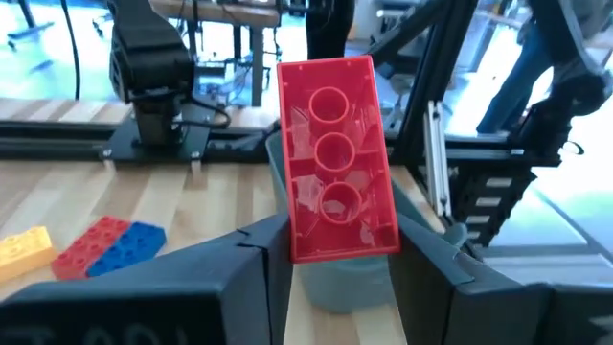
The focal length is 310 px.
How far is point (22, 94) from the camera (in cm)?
211.4
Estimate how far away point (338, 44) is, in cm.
162.1
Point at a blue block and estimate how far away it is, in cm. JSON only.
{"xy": [137, 245], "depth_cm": 28.0}
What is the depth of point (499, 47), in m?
3.444
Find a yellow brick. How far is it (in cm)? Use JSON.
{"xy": [29, 253], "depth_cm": 26.3}
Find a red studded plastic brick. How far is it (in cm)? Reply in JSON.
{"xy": [335, 152], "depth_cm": 10.0}
